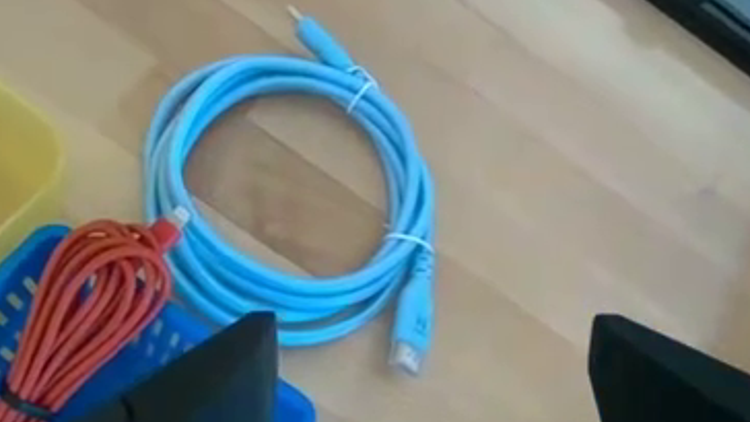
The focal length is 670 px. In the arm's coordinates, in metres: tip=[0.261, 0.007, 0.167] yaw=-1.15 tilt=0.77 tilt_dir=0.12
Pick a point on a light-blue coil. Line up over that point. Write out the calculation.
Light-blue coil: at (289, 198)
Going straight down, the gripper lands at: (300, 416)
Offset right in the picture ≈ -0.001 m
Offset up in the picture ≈ 0.103 m
Picture right, in the arm's axes = (cos(yaw), sin(yaw)) = (cos(-1.15), sin(-1.15)) = (0.408, -0.913)
Picture up, in the arm's axes = (-sin(yaw), cos(yaw)) = (0.913, 0.408)
Move = offset right · picture right + offset up · picture up = -0.001 · (0.408, -0.913) + 0.103 · (0.913, 0.408) = (0.094, 0.043) m
Target = tip + move = (0.261, 0.007) + (0.094, 0.043) = (0.355, 0.050) m
Distance to move = √(0.094² + 0.043²) = 0.103 m
Lined up before the move (within 0.02 m)? 0.103 ≥ 0.02, so no
